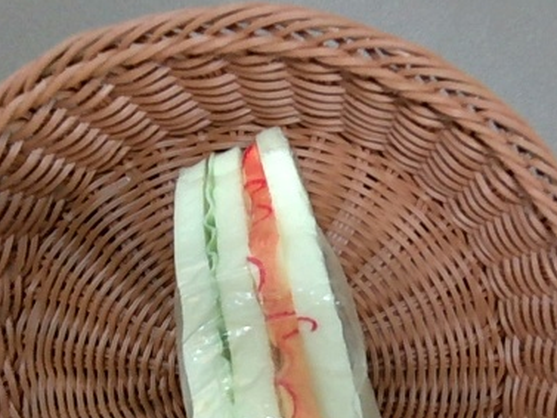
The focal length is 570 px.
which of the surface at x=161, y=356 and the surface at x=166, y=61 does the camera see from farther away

the surface at x=161, y=356

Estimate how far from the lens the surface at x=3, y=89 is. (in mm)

213 millimeters

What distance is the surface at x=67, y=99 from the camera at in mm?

217 millimeters

